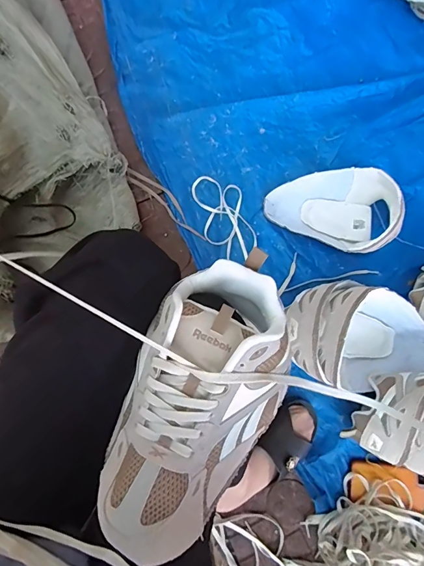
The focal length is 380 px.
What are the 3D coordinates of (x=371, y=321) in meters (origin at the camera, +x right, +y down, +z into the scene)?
(0.287, 0.068, 0.681)

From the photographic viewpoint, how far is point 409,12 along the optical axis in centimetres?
86.6

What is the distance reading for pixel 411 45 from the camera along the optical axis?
853 millimetres

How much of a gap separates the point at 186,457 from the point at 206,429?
26mm

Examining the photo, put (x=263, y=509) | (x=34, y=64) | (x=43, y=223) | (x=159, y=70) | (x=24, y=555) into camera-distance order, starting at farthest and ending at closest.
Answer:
(x=159, y=70), (x=43, y=223), (x=263, y=509), (x=34, y=64), (x=24, y=555)

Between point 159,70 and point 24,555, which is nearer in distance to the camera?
point 24,555

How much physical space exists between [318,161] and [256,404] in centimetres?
60.9

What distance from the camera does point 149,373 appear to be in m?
0.312

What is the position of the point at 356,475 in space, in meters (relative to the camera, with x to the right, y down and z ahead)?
(0.250, 0.334, 0.657)

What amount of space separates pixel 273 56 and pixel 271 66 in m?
0.020

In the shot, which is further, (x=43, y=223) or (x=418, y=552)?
(x=43, y=223)

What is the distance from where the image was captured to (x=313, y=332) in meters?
0.598

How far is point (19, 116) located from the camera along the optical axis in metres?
0.644

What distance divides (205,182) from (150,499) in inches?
23.73

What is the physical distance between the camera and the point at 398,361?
685 mm

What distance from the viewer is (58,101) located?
24.95 inches

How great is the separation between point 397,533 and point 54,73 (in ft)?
3.005

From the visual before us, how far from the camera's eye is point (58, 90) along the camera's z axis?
596mm

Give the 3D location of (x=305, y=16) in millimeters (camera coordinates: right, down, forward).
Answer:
(212, -602, 856)

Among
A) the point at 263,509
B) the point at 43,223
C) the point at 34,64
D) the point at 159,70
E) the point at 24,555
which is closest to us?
the point at 24,555

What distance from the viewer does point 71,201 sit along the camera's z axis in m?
0.748

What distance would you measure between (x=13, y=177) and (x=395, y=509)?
865 millimetres

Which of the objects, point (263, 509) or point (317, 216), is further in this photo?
point (317, 216)
